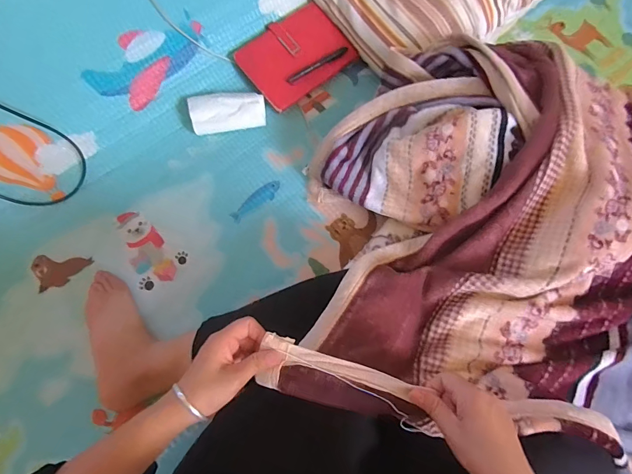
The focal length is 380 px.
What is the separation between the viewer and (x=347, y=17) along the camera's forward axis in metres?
0.755

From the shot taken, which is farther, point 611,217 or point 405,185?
point 405,185

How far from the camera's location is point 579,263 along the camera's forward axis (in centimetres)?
49.3

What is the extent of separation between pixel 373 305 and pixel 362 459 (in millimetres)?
183

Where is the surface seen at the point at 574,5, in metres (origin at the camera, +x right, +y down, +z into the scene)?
(0.563, -0.501, 0.827)

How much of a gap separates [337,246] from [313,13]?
48.7cm

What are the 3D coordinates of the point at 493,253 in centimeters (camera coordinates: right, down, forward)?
(26.5, 2.6, 55.6)

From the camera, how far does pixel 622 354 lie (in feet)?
1.653

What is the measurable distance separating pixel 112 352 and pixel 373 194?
469 millimetres

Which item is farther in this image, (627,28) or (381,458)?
(627,28)

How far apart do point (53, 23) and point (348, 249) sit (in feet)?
1.887

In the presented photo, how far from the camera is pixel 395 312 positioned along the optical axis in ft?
1.648

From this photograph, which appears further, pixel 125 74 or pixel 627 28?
pixel 627 28

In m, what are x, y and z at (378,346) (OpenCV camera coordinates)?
(0.079, 0.139, 0.472)

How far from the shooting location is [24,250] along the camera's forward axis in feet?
2.278

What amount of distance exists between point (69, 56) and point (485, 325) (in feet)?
2.540

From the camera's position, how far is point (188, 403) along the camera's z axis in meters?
0.358

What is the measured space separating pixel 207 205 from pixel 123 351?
28.5 cm

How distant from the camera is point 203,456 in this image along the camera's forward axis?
0.448 meters

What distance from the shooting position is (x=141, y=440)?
1.136ft

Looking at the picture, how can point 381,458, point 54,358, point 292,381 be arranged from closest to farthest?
point 292,381 → point 381,458 → point 54,358

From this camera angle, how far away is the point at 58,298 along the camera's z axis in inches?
26.15

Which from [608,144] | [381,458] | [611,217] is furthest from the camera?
[608,144]
